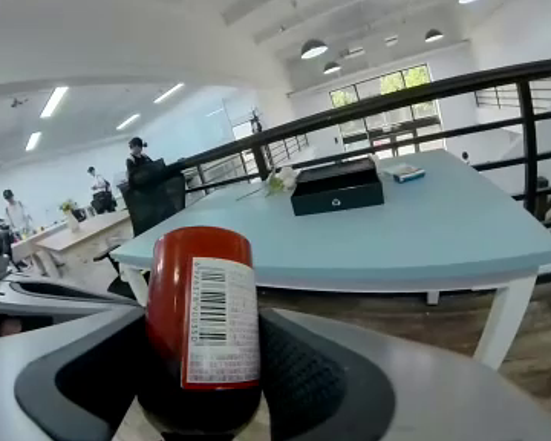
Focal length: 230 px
Of the two, the spot at x=28, y=62 and the spot at x=201, y=380, which is closest to the camera? -> the spot at x=201, y=380
I wonder if the small bottle at x=202, y=325 is further away from the camera than the spot at x=268, y=32. -> no
What depth does the camera see the spot at x=179, y=42 at? A rough figure will do. Spell it out. -> two hundred seventy-eight centimetres
what depth is the spot at x=323, y=314 at
A rough figure will do. Spell it out. -> one hundred thirty centimetres
farther from camera: the spot at x=363, y=49 than the spot at x=69, y=224? -> yes
Can you estimate how far the spot at x=179, y=42 is from the spot at x=268, y=32? A rough figure will do. Spell it out. -> two hundred forty centimetres
Kindly provide the distance between the spot at x=201, y=380 and the small bottle at x=202, y=325. A rough figure will do. Spell it out. -> two centimetres
Not the pixel distance, the real one: how far is the spot at x=323, y=314 from the spot at x=28, y=62? A rough figure will do. Spell it out. -> three hundred thirty-three centimetres
